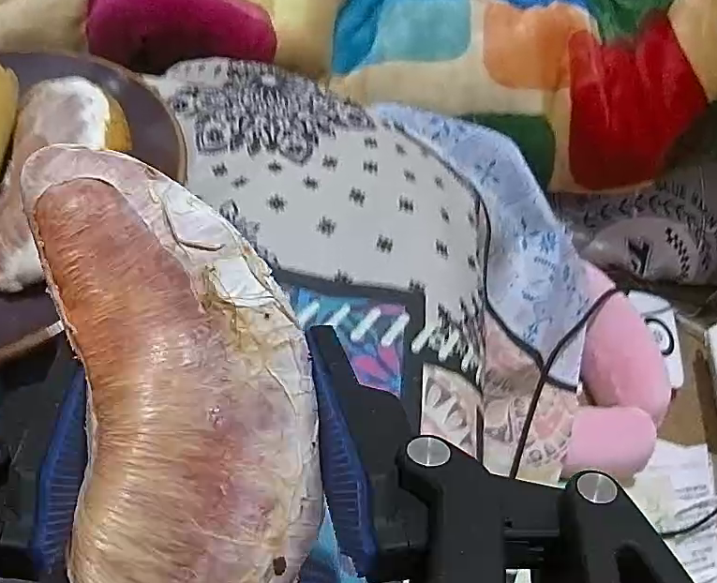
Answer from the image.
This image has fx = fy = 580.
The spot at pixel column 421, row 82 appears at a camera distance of 435 millimetres.
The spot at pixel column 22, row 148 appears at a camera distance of 187 millimetres.
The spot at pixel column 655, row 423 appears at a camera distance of 382 millimetres.
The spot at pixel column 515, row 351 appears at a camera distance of 365 millimetres.
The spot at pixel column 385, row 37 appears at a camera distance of 452 millimetres.
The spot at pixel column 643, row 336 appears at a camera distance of 428 millimetres.
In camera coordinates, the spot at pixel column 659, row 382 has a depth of 399 millimetres.
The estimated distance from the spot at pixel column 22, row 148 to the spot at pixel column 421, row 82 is 325 millimetres.
